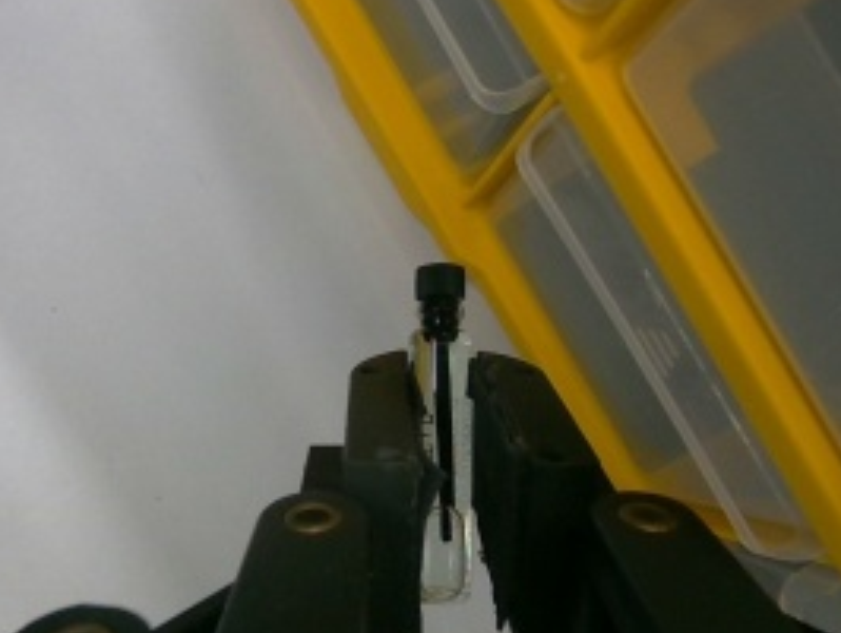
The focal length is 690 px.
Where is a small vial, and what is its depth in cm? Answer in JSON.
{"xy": [437, 343], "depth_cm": 8.9}
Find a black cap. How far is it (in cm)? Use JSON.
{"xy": [437, 280], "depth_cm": 8.7}
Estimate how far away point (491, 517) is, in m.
0.085
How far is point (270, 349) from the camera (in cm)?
24.1
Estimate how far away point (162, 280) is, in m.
0.238
